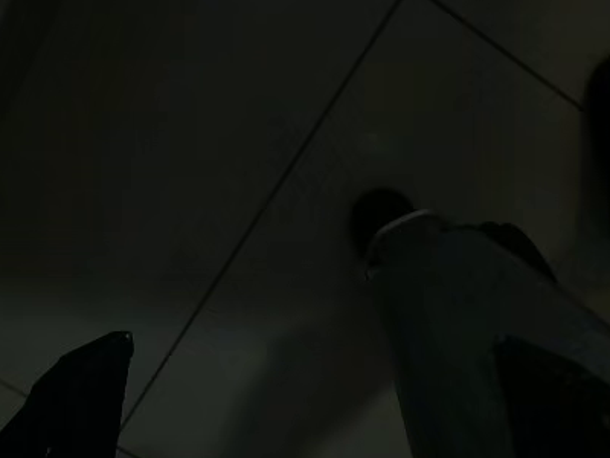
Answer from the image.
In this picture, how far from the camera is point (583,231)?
It's about 62.6 centimeters away.
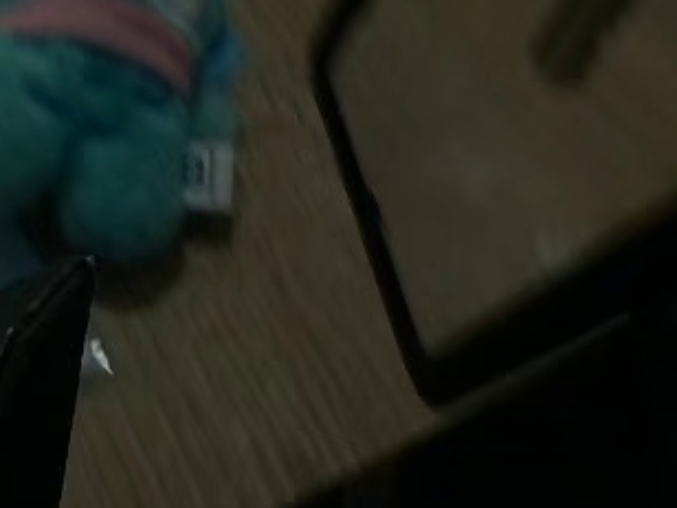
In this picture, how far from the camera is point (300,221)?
It's about 23.3 centimeters away.
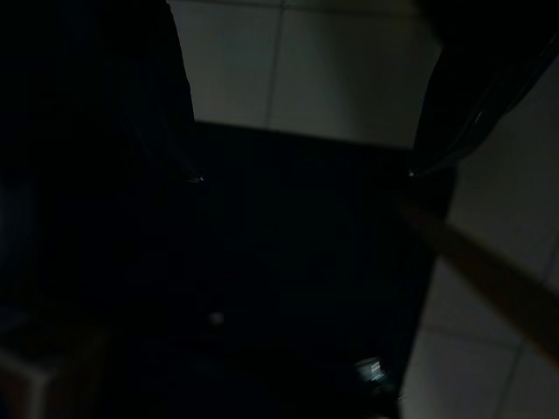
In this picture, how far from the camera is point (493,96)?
It's about 7.3 centimeters away.
